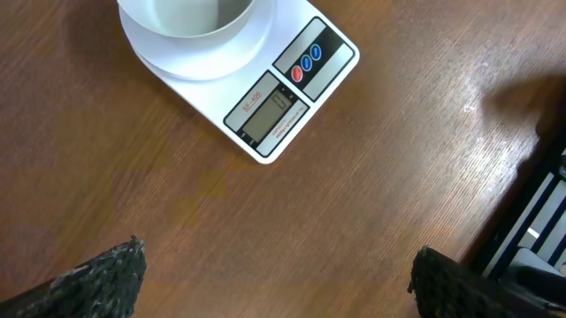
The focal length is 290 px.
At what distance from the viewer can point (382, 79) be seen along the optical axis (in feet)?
1.000

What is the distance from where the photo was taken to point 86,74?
11.65 inches

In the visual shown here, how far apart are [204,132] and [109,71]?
0.119m

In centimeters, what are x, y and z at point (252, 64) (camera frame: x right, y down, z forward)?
(-3.0, -9.3, 27.7)

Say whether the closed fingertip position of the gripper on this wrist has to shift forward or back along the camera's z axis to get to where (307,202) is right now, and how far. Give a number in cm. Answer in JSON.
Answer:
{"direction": "forward", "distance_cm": 19.8}

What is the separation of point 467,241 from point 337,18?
10.76 inches

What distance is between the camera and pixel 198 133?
0.295 m

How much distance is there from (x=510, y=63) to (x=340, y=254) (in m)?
0.279

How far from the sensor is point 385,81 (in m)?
0.305

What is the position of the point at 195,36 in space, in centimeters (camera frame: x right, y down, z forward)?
(-6.5, -9.2, 21.3)

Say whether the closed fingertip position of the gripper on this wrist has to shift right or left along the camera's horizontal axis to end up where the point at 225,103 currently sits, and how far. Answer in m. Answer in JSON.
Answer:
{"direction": "left", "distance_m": 0.055}

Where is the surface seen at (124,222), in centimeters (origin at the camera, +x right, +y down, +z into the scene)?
(-15.9, 6.3, 28.6)

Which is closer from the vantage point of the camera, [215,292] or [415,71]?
[215,292]

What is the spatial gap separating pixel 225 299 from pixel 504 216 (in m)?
0.302

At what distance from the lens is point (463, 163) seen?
301mm

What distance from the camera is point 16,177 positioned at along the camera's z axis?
28.6 cm

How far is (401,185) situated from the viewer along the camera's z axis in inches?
11.72

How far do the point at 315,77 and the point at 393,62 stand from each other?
9.2 cm

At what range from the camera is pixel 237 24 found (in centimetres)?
22.5

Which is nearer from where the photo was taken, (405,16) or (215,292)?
(215,292)

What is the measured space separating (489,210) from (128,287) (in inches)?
13.37

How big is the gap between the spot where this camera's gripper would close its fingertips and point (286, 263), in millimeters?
206

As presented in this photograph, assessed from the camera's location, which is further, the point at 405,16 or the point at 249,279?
the point at 405,16

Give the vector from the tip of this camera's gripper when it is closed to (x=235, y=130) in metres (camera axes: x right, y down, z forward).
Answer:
(-0.044, -0.062, 0.180)

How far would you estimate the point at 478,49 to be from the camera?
1.020 feet
